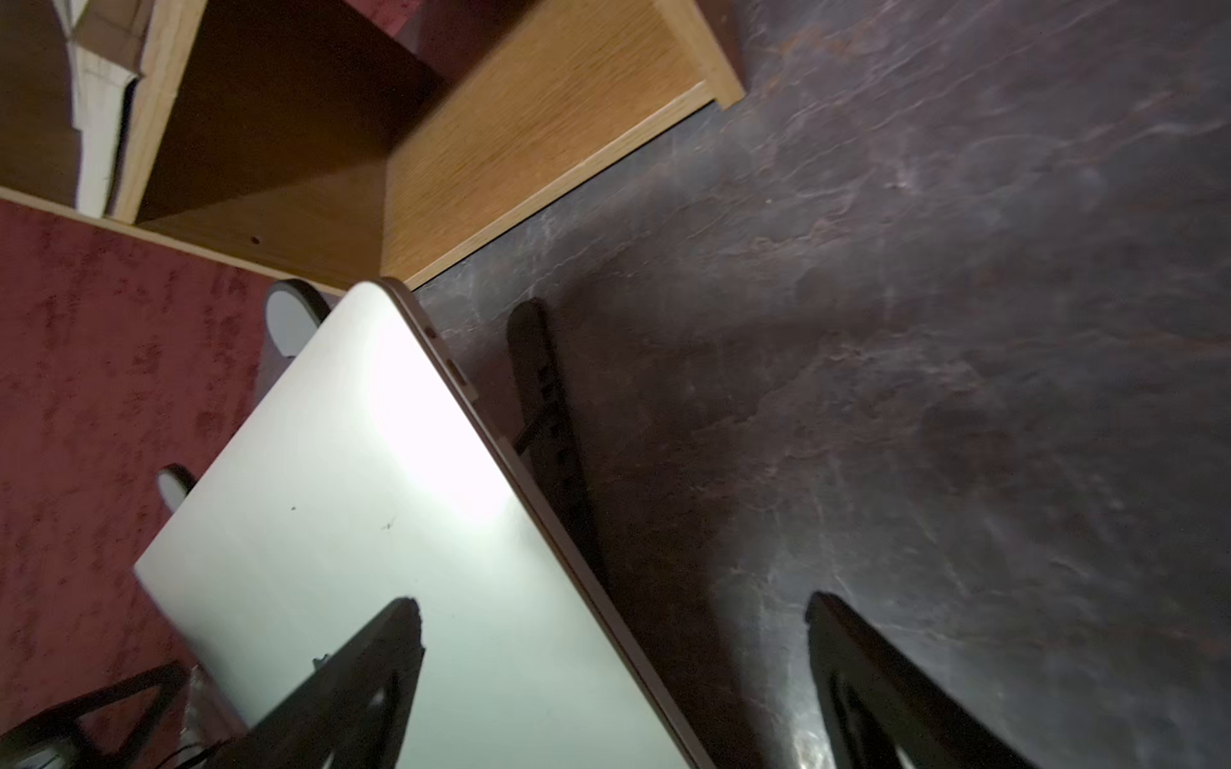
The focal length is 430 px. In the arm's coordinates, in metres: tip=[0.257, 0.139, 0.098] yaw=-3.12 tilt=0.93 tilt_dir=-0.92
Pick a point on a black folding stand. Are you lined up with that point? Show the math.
Black folding stand: pixel (540, 373)
Spot straight below the gripper: (759, 571)
Error right in the image ≈ -0.119 m
Error up in the image ≈ 0.090 m
Image right, in the arm's axes = (cos(yaw), sin(yaw)) = (cos(-3.12), sin(-3.12)) = (-1.000, -0.022)
Image up, in the arm's axes = (-sin(yaw), cos(yaw)) = (0.022, -1.000)
Move = error right × image right + error up × image up = -0.119 × (-1.000, -0.022) + 0.090 × (0.022, -1.000) = (0.121, -0.087) m
Goal = tip + move = (0.257, 0.139) + (0.121, -0.087) = (0.378, 0.052) m
Distance to move = √(0.121² + (-0.087)²) = 0.149 m
Lined up (within 0.02 m)? 0.149 ≥ 0.02, so no
